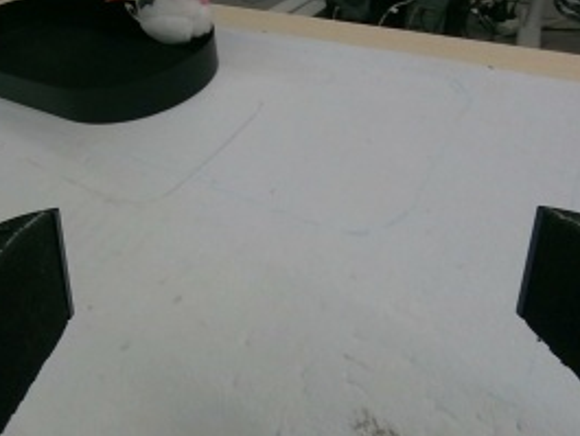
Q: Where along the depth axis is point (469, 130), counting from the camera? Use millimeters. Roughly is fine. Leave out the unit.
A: 312
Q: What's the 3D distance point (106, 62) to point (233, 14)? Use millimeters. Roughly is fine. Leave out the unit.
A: 143
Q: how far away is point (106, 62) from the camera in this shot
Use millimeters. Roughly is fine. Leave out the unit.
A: 424
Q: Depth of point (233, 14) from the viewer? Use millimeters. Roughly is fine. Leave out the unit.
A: 483
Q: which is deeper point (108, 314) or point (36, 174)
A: point (36, 174)
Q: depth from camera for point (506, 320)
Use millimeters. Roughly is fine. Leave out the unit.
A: 214
